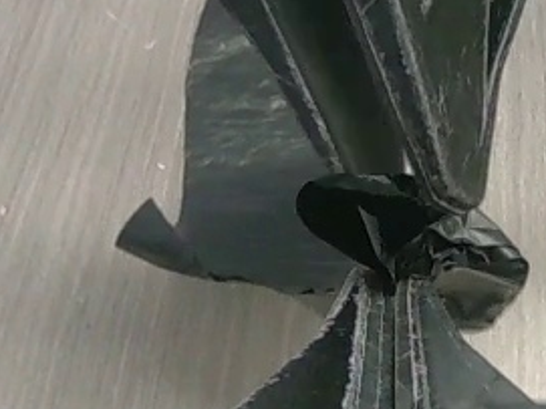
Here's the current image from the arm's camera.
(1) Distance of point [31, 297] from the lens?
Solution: 0.457 meters
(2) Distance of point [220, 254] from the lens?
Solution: 0.459 meters
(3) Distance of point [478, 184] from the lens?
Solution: 0.144 meters
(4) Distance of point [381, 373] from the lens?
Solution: 0.094 meters
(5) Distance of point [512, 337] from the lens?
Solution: 0.427 meters
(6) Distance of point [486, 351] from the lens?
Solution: 0.424 meters
